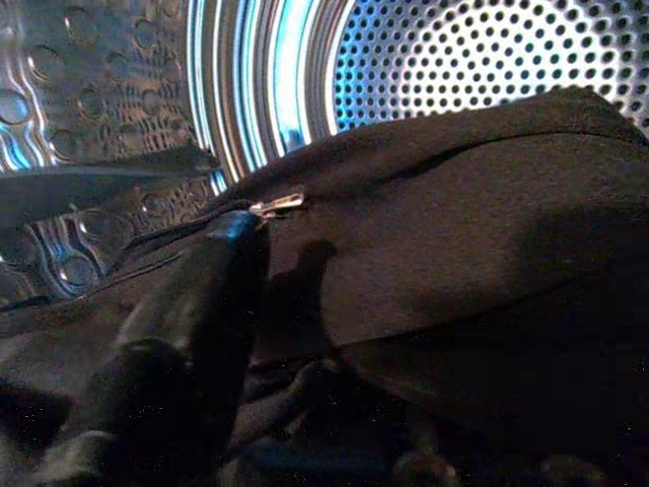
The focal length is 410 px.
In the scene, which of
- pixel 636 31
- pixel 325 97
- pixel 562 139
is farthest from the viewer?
pixel 325 97

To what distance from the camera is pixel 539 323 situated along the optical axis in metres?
0.084

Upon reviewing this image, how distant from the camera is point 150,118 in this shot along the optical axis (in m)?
0.452

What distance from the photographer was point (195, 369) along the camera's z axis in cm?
5.9

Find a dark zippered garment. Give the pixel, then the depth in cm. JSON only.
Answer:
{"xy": [456, 232], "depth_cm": 9.1}

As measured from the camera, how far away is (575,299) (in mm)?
83

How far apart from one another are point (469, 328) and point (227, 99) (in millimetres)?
446

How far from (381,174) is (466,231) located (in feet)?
0.086

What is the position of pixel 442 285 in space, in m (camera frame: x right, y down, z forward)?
(0.027, 0.011, 0.092)

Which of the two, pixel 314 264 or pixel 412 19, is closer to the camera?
pixel 314 264

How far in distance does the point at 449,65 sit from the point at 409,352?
39.6 cm

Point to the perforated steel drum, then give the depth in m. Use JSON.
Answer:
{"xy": [488, 50], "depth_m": 0.395}

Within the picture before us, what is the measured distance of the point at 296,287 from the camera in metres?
0.098

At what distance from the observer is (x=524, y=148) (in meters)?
0.088

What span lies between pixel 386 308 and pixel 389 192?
0.029m

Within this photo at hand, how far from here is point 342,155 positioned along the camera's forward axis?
10.8 centimetres

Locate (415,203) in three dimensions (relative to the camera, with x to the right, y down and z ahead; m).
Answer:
(0.022, -0.008, 0.098)

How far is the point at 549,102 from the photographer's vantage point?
0.086 metres

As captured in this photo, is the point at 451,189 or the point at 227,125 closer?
the point at 451,189
